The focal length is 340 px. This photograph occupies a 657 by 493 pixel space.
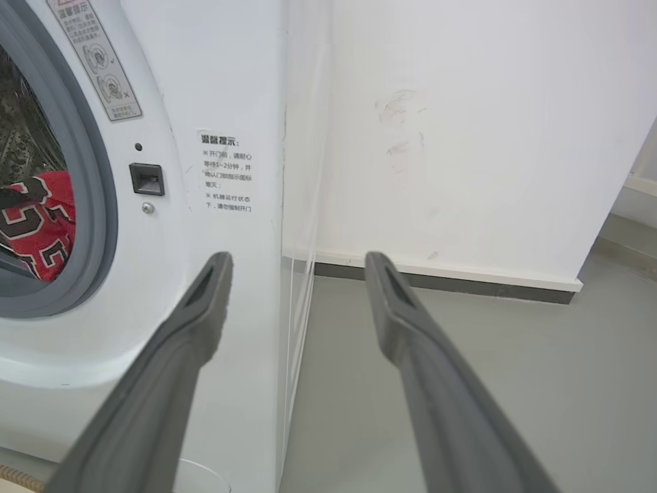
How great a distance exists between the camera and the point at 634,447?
0.604 m

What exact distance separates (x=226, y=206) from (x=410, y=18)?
654 mm

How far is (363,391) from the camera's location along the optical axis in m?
0.658

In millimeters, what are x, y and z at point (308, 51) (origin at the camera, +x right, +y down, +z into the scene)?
(-15, -142, 242)

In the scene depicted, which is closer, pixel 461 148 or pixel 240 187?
pixel 240 187

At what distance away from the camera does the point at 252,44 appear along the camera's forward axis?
0.165 meters

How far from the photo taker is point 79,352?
0.331 metres

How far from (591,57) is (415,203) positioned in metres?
0.432

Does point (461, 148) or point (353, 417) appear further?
point (461, 148)

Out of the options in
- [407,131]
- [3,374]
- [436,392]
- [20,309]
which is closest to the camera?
[436,392]

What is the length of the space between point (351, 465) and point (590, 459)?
0.400 metres

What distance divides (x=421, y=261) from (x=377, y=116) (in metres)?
0.389

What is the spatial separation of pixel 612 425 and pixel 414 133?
0.676m

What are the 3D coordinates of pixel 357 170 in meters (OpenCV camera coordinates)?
(0.068, -0.182, 0.813)

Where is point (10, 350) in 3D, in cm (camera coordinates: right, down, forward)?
(-36.6, 12.0, 34.4)

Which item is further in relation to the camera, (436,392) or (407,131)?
(407,131)

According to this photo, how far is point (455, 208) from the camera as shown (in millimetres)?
839

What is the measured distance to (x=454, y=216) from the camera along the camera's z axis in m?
0.850

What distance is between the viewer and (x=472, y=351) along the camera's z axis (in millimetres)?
772

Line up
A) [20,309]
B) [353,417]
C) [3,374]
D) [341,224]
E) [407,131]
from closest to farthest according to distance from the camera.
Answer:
[20,309] → [3,374] → [353,417] → [407,131] → [341,224]

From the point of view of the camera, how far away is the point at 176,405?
6.6 centimetres

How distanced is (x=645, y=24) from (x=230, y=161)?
87.3 centimetres

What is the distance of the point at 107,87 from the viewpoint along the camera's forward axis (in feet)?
0.642
